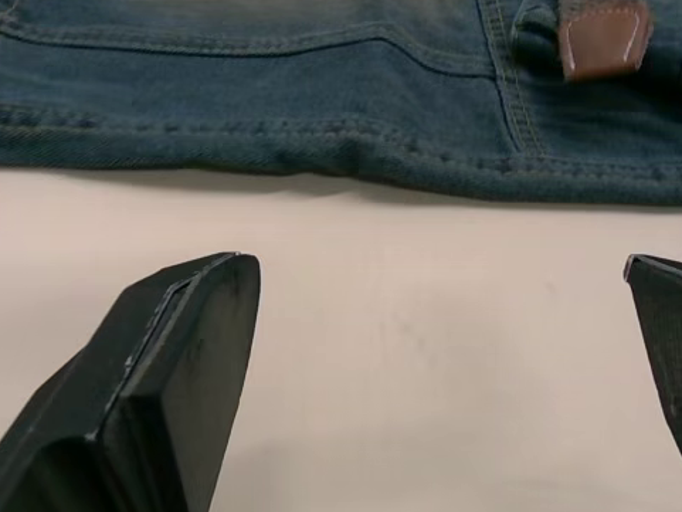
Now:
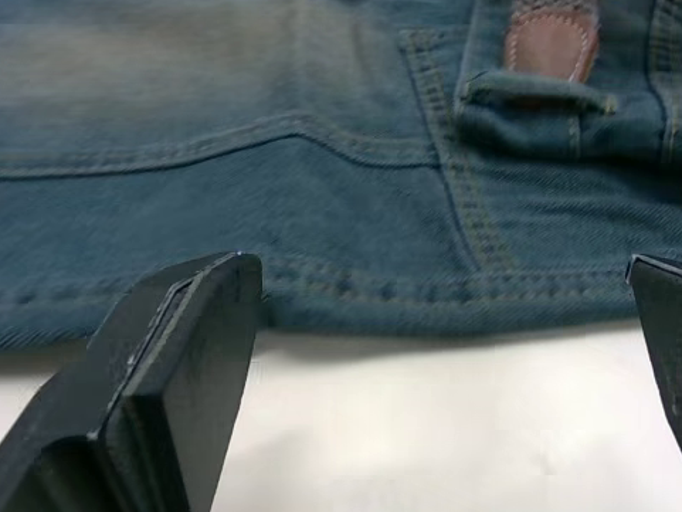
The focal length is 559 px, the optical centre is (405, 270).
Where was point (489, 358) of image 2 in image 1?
[520, 215]
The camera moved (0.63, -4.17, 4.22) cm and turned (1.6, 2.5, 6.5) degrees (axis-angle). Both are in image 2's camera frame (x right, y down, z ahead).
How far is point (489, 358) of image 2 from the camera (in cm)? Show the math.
Match in image 1: (520, 215)
Lens distortion: small
Corrected for the turn = (520, 215) rotated by (-1.6, -2.5, -6.5) degrees = (489, 220)
Parallax in y = 220 - 358 = -138 px
Pixels from centre = 220 - 270 = -50 px
Depth = (focal length × move down - pixels from centre × move ahead) / parallax = (559 × (-4.17) - (-50) × 4.22) / (-138) = (-2331.03 - (-211)) / (-138) = -2120.03 / (-138) = 15.4 cm
